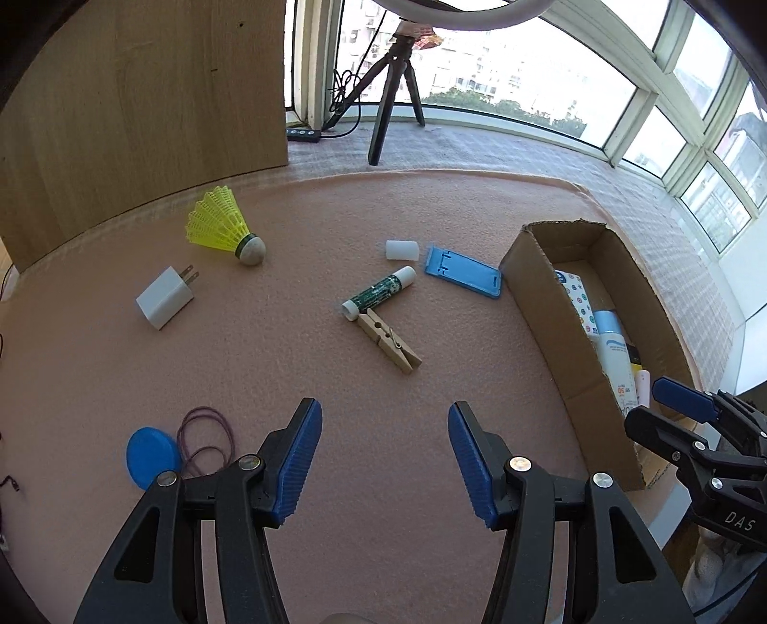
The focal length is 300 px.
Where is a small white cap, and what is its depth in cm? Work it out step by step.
Pixel: (401, 250)
Edges: (385, 250), (419, 251)
Size in the image = sqrt((419 - 385)^2 + (251 - 250)^2) = 34 px
True size: about 3.2 cm
Depth = focal length * true size / size in the image = 300 * 3.2 / 34 = 28.2 cm
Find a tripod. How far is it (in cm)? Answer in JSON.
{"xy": [393, 87], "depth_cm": 29.4}
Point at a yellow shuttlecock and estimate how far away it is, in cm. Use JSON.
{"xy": [223, 226], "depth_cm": 22.3}
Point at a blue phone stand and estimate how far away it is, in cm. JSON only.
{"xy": [464, 271], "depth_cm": 27.5}
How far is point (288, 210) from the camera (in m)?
0.29
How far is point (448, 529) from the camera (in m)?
0.17
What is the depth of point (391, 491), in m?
0.18
